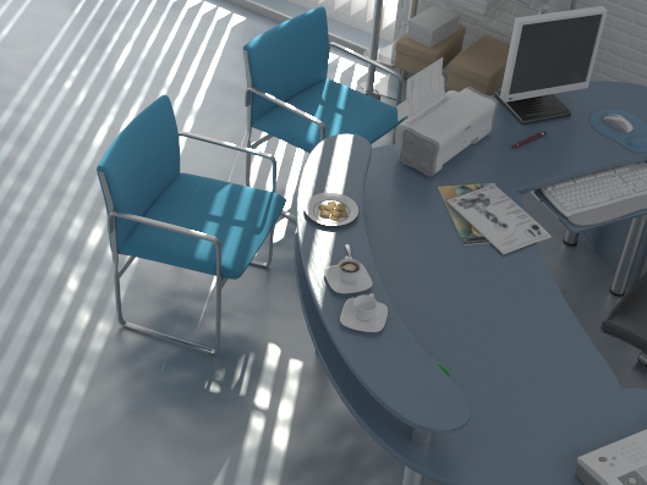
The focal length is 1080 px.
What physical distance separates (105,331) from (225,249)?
59 cm

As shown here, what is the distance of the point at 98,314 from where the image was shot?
4.10 meters

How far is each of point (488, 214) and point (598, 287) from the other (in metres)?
1.14

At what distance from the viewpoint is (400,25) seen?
5.48 meters

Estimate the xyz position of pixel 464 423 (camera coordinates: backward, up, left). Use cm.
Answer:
(-262, -44, -34)

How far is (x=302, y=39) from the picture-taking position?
4541 millimetres

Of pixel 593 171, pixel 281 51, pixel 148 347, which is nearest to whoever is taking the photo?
pixel 593 171

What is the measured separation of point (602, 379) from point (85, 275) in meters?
2.14

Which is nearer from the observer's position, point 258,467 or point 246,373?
point 258,467

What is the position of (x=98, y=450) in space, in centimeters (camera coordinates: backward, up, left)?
(-363, -67, 73)

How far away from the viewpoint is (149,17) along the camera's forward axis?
5827mm

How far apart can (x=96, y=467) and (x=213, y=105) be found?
2159 mm

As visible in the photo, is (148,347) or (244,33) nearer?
(148,347)

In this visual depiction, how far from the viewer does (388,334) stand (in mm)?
2833

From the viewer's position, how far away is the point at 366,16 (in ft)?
19.1

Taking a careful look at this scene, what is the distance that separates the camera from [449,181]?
3.60 m

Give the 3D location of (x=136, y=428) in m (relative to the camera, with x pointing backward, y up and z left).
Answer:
(-3.70, -0.62, 0.62)

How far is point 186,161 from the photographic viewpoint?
191 inches

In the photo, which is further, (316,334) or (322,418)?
(322,418)

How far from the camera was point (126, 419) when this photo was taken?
373cm

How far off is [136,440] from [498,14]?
2419 mm

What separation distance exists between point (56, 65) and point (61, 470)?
2.48 m

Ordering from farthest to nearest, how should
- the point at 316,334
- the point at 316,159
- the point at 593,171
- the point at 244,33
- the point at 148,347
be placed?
the point at 244,33, the point at 148,347, the point at 593,171, the point at 316,159, the point at 316,334
